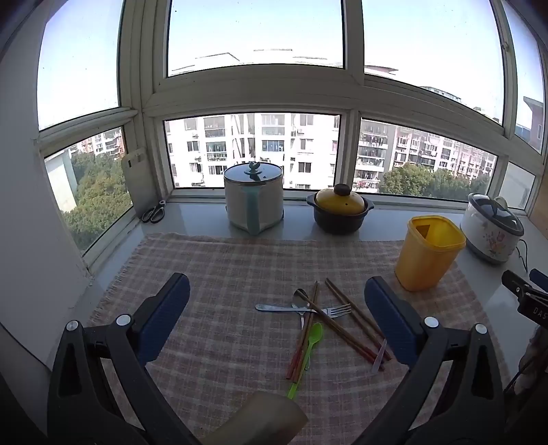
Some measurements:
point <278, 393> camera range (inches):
9
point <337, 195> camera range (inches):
22
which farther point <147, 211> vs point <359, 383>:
point <147, 211>
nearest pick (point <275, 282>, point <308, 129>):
point <275, 282>
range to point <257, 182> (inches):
20
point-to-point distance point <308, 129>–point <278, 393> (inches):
28
